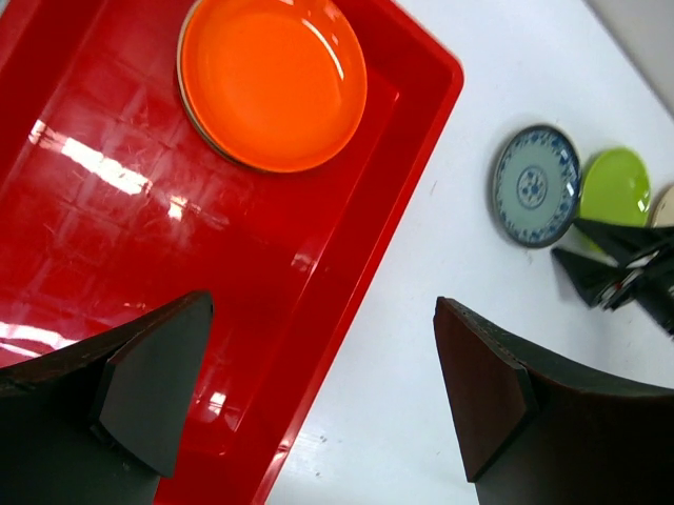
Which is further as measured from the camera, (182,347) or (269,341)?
(269,341)

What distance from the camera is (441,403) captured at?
0.502 metres

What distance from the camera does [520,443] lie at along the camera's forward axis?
0.258 ft

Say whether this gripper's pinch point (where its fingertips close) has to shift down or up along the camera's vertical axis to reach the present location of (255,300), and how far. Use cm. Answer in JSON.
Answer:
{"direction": "down", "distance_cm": 2.4}

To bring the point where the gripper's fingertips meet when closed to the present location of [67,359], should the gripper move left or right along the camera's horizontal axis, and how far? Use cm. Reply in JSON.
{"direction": "left", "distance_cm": 4.9}

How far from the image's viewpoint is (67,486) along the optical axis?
2.98 inches

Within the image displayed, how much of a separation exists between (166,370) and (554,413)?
94mm

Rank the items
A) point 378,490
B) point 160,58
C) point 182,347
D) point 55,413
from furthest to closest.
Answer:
point 378,490 > point 160,58 > point 182,347 > point 55,413

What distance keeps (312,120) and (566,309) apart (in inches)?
17.77

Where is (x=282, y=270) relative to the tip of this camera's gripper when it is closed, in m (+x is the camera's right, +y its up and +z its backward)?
(-0.045, 0.003, -0.242)

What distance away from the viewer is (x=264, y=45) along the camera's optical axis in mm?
323

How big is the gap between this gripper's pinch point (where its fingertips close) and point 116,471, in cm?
8.0

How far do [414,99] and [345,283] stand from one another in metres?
0.189

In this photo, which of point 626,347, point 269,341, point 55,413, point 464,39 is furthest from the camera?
point 626,347

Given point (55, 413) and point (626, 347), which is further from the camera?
point (626, 347)

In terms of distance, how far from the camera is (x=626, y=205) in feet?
1.919

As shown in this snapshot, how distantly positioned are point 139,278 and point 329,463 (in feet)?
0.917

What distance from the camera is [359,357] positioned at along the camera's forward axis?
44.4cm

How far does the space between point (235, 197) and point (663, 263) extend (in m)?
0.459

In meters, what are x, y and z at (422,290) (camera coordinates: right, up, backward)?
(0.097, -0.039, -0.466)

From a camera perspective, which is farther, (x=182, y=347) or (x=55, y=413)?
(x=182, y=347)

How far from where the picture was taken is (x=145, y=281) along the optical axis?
34.3 centimetres

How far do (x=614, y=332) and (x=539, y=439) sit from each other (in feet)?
2.245

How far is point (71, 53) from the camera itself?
11.76 inches

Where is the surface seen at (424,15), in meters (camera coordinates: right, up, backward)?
(0.090, 0.247, -0.420)

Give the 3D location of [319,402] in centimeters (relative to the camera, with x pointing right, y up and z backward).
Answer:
(-1.8, -15.3, -43.2)

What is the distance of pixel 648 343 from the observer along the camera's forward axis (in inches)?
26.31
